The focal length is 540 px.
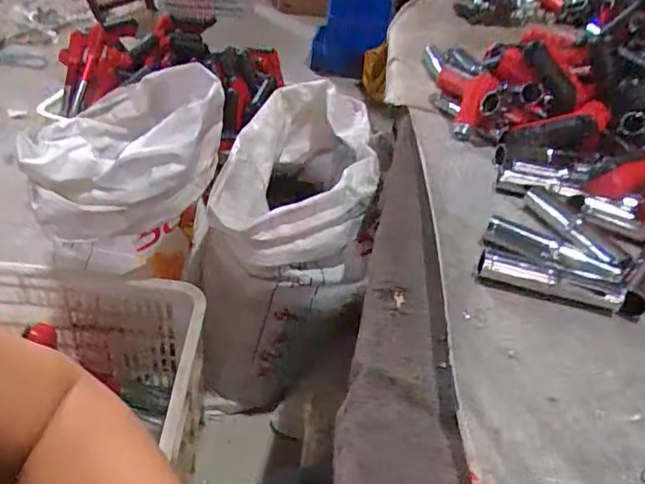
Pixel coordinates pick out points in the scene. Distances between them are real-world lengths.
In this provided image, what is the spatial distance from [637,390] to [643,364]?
36mm

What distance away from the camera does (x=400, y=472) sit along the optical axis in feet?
1.200

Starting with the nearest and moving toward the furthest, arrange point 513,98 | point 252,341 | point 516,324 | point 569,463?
1. point 569,463
2. point 516,324
3. point 513,98
4. point 252,341

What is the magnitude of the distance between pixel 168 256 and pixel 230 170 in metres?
0.188

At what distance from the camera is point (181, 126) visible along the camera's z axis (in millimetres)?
754

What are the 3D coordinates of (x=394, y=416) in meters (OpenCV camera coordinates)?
(0.052, 0.127, 0.399)

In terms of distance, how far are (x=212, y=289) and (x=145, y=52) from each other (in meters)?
0.736

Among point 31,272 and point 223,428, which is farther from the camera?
point 223,428

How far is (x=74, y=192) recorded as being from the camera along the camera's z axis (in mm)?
741

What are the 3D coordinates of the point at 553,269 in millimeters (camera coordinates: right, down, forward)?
(218, 26, 531)

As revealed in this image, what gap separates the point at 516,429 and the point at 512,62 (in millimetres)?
588

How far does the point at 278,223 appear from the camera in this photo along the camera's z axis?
2.618 ft

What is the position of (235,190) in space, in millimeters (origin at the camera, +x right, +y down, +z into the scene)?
(-154, -91, 948)

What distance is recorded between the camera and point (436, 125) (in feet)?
2.668

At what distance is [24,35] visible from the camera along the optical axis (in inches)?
92.21

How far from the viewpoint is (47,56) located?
2114 mm

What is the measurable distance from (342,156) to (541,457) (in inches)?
28.93

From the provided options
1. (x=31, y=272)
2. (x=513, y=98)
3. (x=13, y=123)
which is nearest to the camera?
(x=513, y=98)

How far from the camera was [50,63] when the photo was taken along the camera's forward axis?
2093 mm

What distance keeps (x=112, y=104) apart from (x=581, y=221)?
2.732 ft

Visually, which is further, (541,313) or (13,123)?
(13,123)

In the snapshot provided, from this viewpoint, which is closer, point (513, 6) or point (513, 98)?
point (513, 98)

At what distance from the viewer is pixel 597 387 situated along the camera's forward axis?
44.3 centimetres
